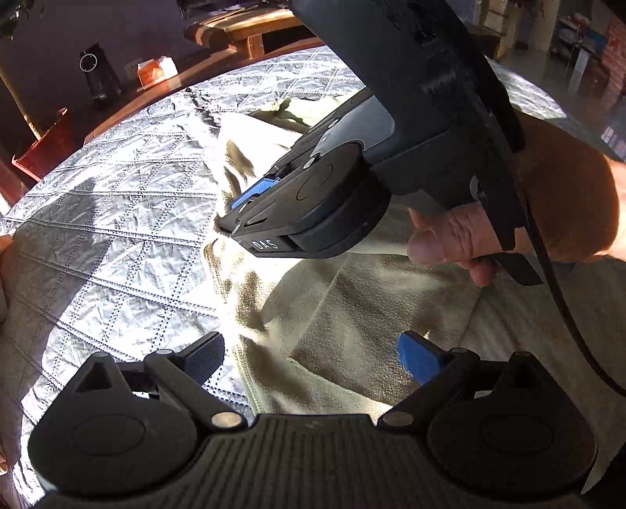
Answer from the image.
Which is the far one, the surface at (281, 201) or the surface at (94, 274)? The surface at (94, 274) sits farther back.
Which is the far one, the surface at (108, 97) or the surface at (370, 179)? The surface at (108, 97) sits farther back.
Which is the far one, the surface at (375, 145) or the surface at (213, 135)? The surface at (213, 135) sits farther back.
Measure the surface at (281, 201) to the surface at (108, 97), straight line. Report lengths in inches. It's about 41.9 in.
